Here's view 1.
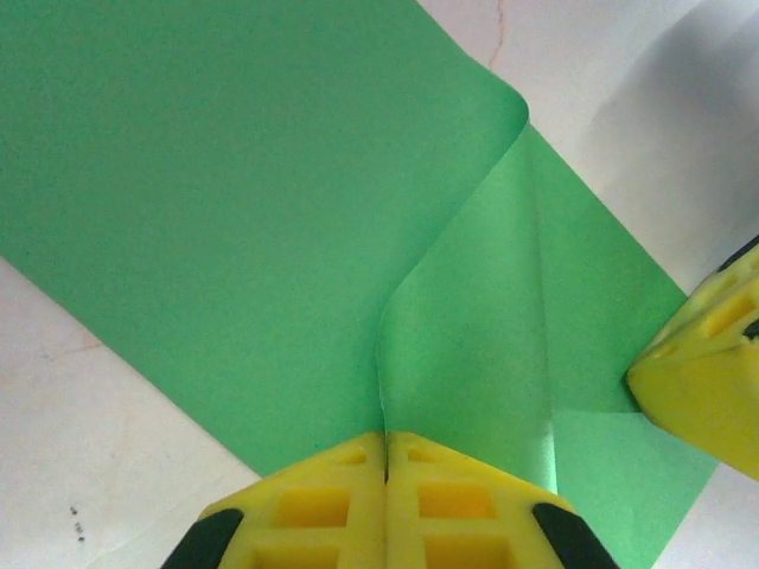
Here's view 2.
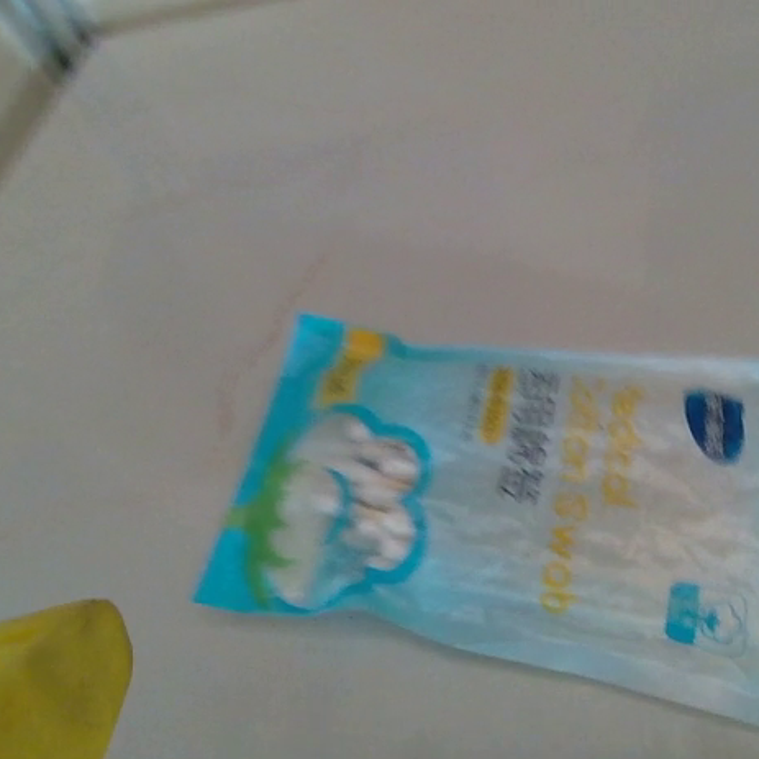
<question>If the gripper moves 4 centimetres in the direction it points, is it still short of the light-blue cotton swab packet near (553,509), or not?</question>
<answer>yes</answer>
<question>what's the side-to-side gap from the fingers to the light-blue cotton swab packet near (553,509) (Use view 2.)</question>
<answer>2.7 centimetres right</answer>
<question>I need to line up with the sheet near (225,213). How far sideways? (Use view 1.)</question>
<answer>3.3 centimetres left</answer>
